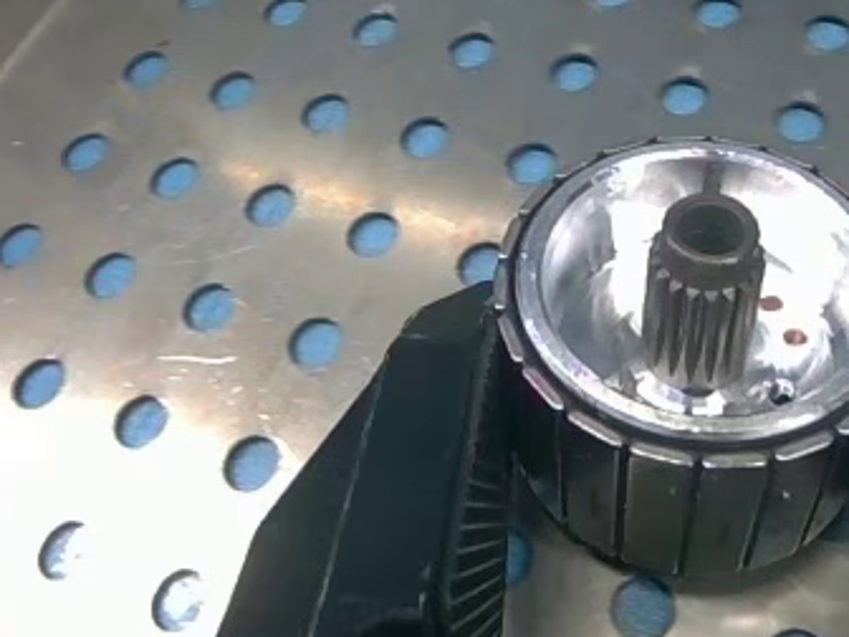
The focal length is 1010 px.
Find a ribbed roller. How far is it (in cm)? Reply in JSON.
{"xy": [696, 324], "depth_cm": 8.2}
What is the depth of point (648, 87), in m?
0.135
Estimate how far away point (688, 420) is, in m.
0.078
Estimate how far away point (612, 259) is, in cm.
8.9
